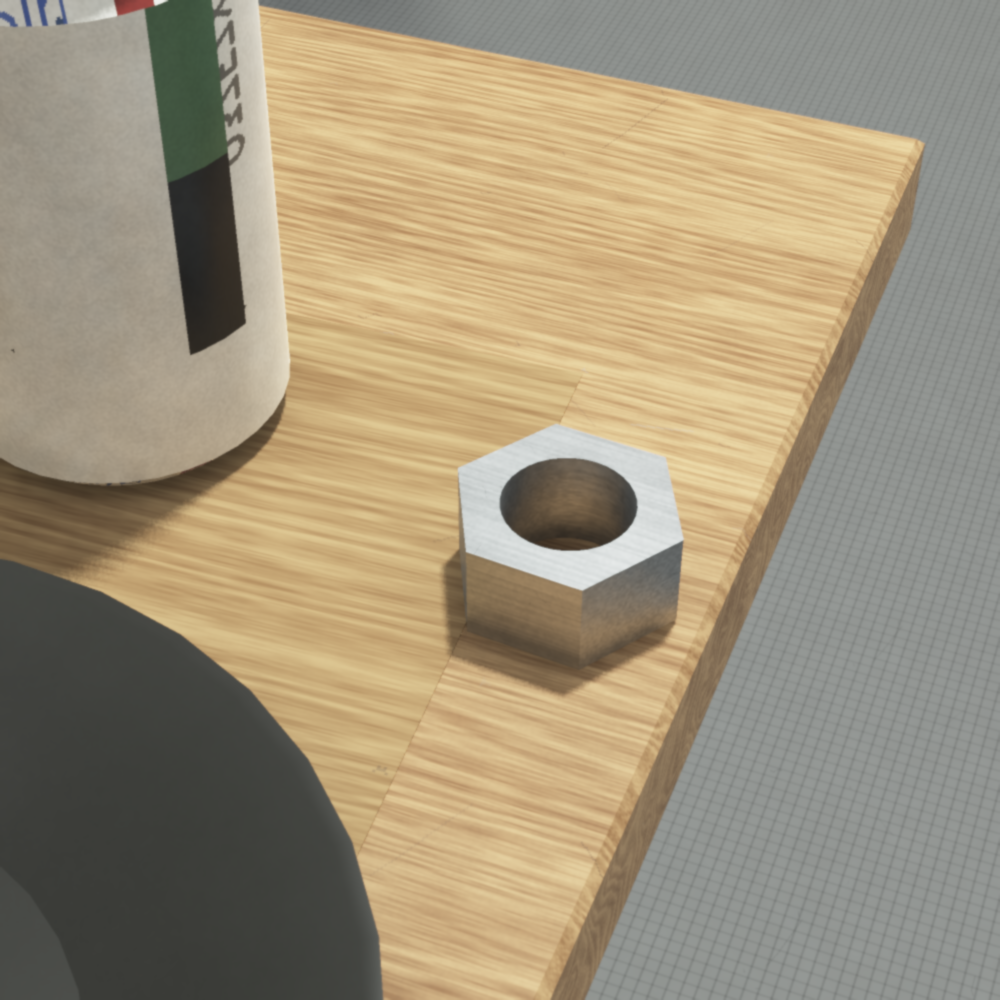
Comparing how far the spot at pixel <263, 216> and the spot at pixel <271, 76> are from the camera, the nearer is the spot at pixel <263, 216>.
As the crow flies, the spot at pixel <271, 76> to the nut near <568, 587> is 0.218 m.
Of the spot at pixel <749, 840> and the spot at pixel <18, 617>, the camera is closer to the spot at pixel <18, 617>.
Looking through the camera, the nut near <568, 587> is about 0.340 m away.
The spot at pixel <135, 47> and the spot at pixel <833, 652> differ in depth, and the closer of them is the spot at pixel <135, 47>.
